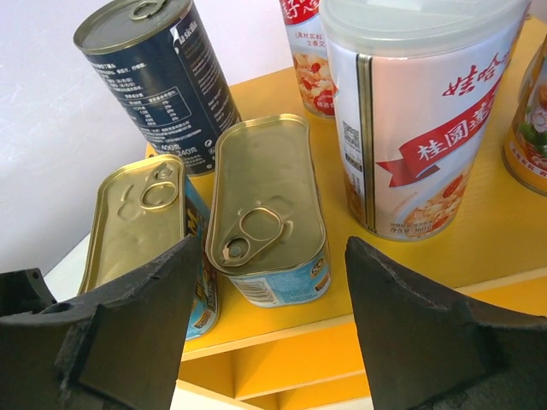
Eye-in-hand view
Q: Teleop here, how wide is the tin seen at (267,238) so I can set the jaws (inches)? Write numbers in words.
A: Two inches.
Q: Length of the tin seen at (267,238) (inches)? Write numbers in words.
A: Four inches.
Q: What's the z-distance of the tall can seen at (419,66) from the camera (inches)? Write numbers in words.
A: Four inches.
